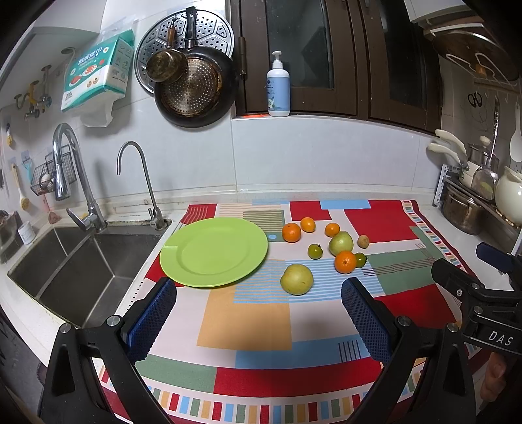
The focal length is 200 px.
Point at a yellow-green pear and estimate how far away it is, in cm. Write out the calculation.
Pixel: (297, 279)
Endpoints: (290, 294), (305, 266)
Size in pixels = sqrt((305 - 290)^2 + (294 - 266)^2) = 32 px
Physical size: about 4.9 cm
Distance from the camera = focal length * physical size / size in pixels = 200 * 4.9 / 32 = 30.6 cm
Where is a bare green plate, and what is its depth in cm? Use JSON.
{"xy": [214, 252], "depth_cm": 40.0}
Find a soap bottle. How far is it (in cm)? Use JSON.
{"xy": [278, 89], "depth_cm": 43.1}
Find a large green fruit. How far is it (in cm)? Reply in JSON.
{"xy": [340, 243], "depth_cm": 34.9}
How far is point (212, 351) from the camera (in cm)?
22.1
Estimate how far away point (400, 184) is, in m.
0.54
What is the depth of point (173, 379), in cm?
17.9
